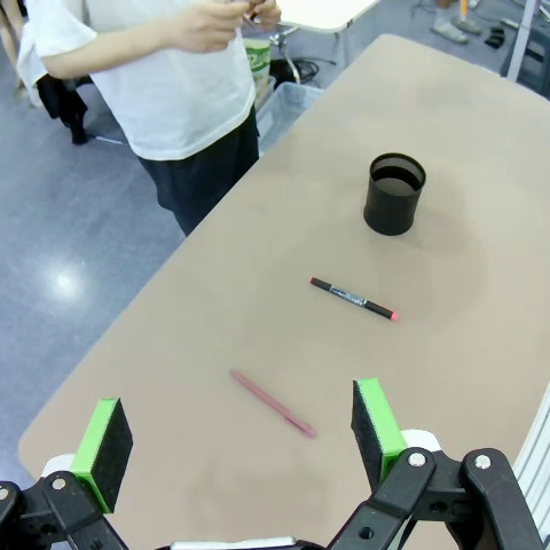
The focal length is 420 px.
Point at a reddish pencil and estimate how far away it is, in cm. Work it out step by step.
Position in the image: (272, 402)
Endpoints: (230, 370), (314, 436)
Span in pixels = √((314 − 230)² + (436 − 370)²) = 107 px
Actual span ≈ 14.3 cm
Distance = focal length × actual span / span in pixels = 420 × 14.3 / 107 = 56.1 cm
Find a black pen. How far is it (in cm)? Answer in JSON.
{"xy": [353, 299], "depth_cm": 57.0}
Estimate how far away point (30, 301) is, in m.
1.83
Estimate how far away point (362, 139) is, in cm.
71.2
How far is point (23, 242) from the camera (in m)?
2.02
